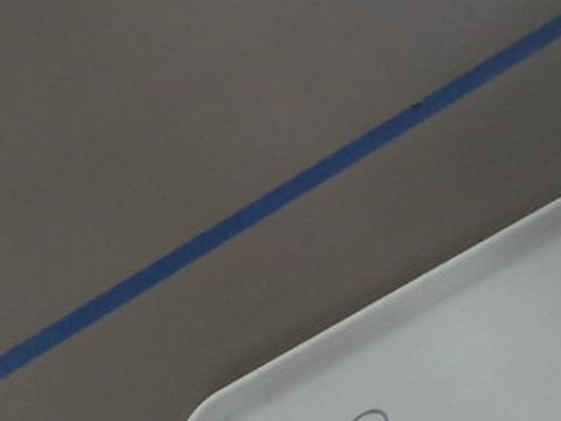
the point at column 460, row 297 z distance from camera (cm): 33.0
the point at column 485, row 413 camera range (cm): 31.2
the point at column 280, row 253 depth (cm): 34.7
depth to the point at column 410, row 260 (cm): 33.9
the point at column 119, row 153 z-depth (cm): 37.3
